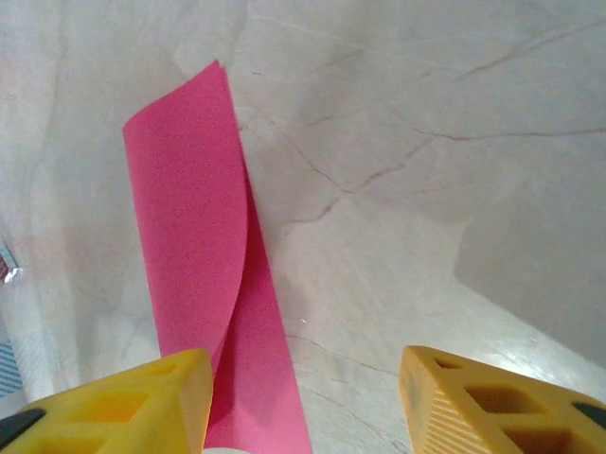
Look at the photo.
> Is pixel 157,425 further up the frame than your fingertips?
No.
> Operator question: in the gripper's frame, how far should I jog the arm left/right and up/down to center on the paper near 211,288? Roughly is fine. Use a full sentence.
The gripper should go 5 cm to the left and 4 cm down.
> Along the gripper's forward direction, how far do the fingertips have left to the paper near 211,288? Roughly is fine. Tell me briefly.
It's 9 cm.
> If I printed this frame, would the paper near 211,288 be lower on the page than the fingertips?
No.
